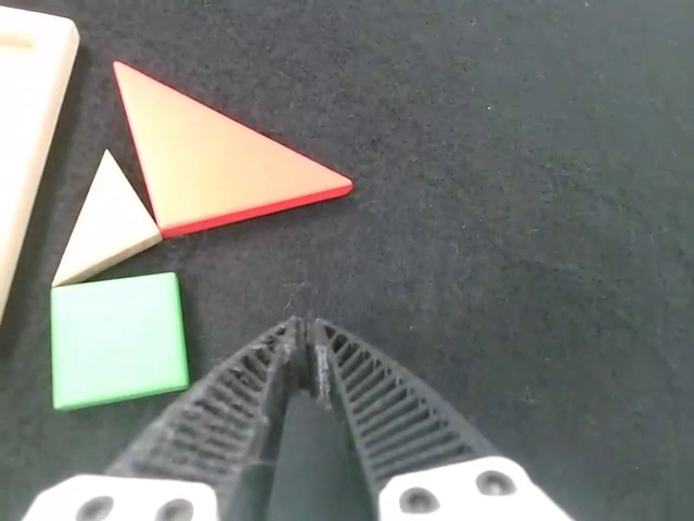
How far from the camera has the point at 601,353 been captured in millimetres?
181

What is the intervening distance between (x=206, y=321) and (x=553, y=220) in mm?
136

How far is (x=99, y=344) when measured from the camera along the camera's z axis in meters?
0.140

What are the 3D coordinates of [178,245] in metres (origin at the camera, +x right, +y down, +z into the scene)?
(-0.053, -0.002, 0.162)

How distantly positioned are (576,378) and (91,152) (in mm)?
184

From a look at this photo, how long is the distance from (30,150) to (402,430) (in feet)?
0.467

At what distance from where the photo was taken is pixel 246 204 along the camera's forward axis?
0.545ft

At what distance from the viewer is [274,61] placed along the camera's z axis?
189mm

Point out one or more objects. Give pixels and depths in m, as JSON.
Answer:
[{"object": "red triangle", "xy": [218, 163], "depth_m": 0.169}, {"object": "small tan triangle", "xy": [106, 223], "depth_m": 0.155}, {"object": "green square", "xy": [117, 340], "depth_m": 0.142}]

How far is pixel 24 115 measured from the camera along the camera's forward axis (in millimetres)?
158

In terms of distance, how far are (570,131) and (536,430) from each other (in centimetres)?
12.3

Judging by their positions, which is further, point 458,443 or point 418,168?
point 418,168

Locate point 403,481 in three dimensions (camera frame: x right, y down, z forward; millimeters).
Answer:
(10, 36, 78)

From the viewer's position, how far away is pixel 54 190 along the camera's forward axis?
15.7 cm

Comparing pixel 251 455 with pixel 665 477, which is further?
pixel 665 477

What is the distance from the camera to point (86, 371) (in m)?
0.137

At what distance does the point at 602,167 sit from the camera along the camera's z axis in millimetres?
208

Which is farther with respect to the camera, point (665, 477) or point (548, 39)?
point (548, 39)
